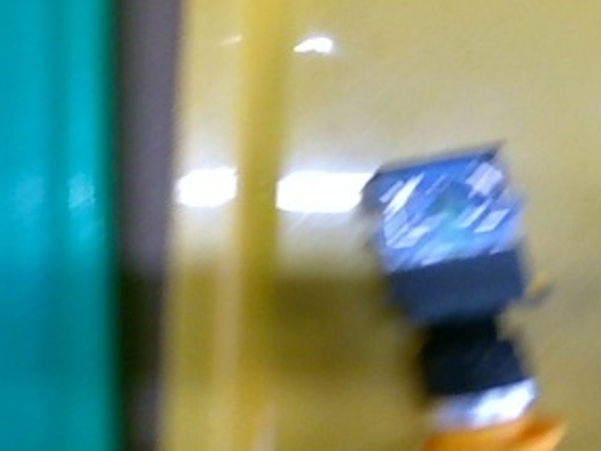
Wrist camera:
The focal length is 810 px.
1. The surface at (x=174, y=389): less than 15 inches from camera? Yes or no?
Yes
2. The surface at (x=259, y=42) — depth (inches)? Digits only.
8.3
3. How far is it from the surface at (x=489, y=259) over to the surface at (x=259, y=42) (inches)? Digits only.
3.2
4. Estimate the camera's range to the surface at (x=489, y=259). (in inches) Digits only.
7.7
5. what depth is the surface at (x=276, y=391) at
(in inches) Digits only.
8.8
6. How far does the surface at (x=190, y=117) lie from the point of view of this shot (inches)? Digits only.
7.8
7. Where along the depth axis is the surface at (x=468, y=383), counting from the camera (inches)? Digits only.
7.8
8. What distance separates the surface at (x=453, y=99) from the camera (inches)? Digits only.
8.9
